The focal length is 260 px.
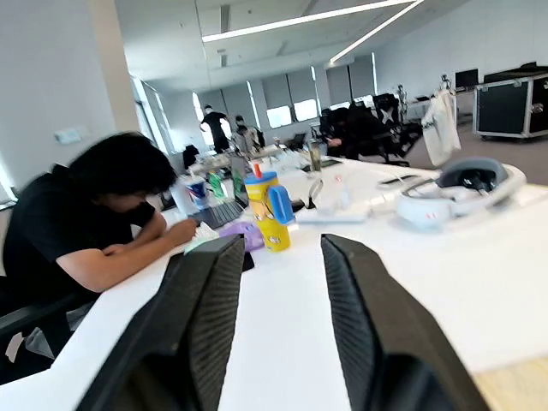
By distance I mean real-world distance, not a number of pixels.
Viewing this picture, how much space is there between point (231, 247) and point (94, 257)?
2.607 ft

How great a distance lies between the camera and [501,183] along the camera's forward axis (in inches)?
22.48

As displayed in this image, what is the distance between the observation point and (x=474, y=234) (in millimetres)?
532

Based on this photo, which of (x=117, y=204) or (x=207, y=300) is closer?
(x=207, y=300)

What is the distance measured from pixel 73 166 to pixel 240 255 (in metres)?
0.973

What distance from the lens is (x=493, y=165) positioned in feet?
1.984

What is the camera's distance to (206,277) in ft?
0.219

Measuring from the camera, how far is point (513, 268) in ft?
1.378

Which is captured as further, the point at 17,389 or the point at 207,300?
the point at 17,389

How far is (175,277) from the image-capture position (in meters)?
0.067

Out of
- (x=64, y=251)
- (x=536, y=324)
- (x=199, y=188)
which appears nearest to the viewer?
(x=536, y=324)

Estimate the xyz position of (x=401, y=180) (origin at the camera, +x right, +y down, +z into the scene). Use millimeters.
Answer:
(437, -158, 934)

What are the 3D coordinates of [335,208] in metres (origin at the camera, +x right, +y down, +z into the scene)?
(0.164, -0.047, 0.764)

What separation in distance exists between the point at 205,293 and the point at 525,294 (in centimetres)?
48.6

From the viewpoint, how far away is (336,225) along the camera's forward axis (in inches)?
29.22

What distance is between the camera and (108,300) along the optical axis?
0.663 meters

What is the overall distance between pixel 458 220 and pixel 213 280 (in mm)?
678

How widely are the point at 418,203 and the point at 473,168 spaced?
0.704 feet

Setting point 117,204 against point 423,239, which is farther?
point 117,204

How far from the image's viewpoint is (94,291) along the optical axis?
2.353 ft

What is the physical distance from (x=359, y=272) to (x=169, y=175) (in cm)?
92.4

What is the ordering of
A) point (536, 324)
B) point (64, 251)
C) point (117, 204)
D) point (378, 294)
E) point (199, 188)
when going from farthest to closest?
point (199, 188) > point (117, 204) > point (64, 251) > point (536, 324) > point (378, 294)

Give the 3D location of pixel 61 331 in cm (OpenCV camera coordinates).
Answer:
(-60.2, 29.6, 71.2)
